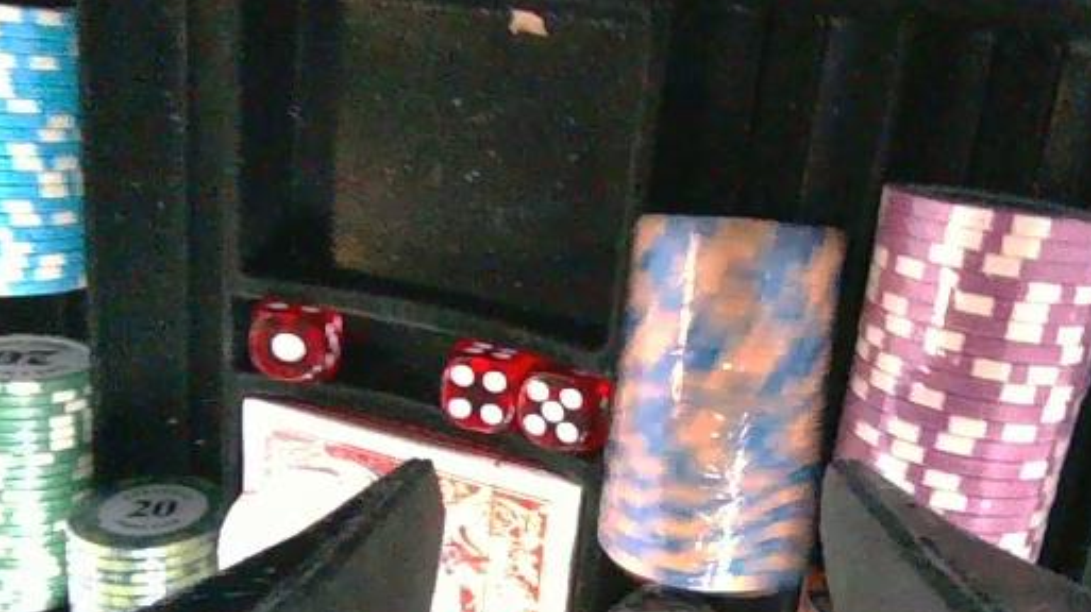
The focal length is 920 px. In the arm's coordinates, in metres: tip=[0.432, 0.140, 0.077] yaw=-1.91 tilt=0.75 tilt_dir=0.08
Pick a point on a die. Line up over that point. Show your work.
Die: at (296, 330)
Where the gripper would land: (670, 446)
Gap right in the image ≈ -0.098 m
Gap up in the image ≈ 0.014 m
Image right, in the arm's axes = (cos(yaw), sin(yaw)) = (cos(-1.91), sin(-1.91)) = (-0.333, -0.943)
Image up, in the arm's axes = (-sin(yaw), cos(yaw)) = (0.943, -0.333)
Move = gap right × image right + gap up × image up = -0.098 × (-0.333, -0.943) + 0.014 × (0.943, -0.333) = (0.046, 0.088) m
New position = tip + move = (0.432, 0.140) + (0.046, 0.088) = (0.478, 0.228) m
Distance to move = √(0.046² + 0.088²) = 0.099 m
Lined up before moving (within 0.02 m)? 0.099 ≥ 0.02, so no
